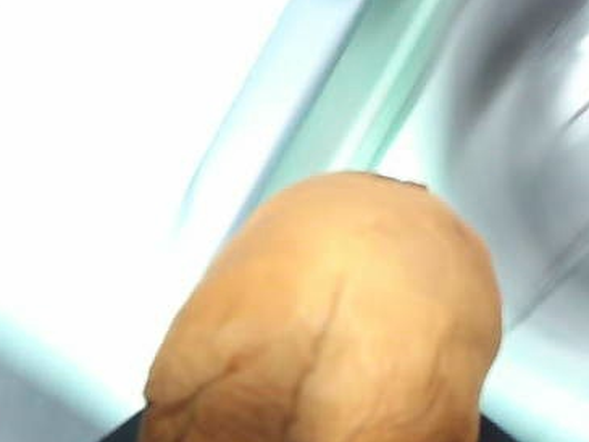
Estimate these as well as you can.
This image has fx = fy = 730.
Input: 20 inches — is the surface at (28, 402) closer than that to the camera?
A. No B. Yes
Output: B. Yes
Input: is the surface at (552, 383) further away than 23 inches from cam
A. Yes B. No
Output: B. No
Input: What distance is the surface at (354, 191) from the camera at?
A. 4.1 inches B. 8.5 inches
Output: A. 4.1 inches
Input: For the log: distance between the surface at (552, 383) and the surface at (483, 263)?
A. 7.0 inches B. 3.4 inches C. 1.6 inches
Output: A. 7.0 inches
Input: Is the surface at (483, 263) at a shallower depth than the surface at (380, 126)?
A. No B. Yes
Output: B. Yes
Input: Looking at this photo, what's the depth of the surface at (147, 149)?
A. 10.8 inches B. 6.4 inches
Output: A. 10.8 inches
